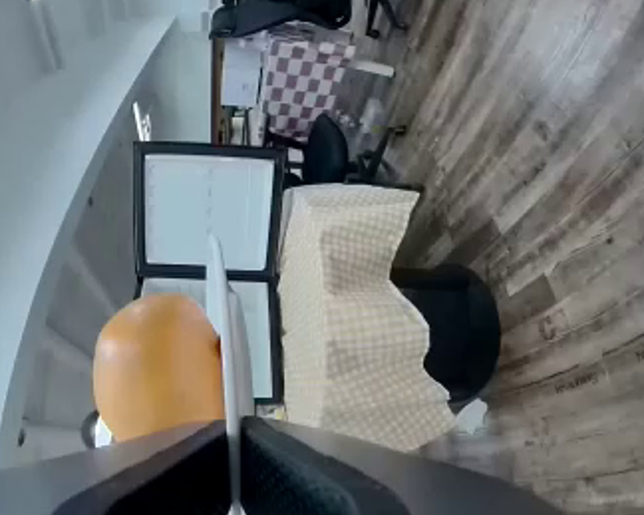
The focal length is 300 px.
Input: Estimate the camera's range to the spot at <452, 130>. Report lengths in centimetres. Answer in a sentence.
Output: The depth of the spot at <452, 130> is 132 centimetres.
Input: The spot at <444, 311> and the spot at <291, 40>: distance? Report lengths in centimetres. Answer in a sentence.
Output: The real-world distance between the spot at <444, 311> and the spot at <291, 40> is approximately 155 centimetres.
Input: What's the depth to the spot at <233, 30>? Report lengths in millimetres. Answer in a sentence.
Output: From the lens, the spot at <233, 30> is about 1569 millimetres away.
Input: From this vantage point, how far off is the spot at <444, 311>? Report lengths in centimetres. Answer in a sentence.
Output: From the lens, the spot at <444, 311> is about 113 centimetres away.
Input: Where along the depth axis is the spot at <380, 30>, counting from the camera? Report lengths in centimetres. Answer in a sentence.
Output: The distance from the camera to the spot at <380, 30> is 181 centimetres.
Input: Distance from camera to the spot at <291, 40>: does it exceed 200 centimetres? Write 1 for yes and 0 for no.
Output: 0
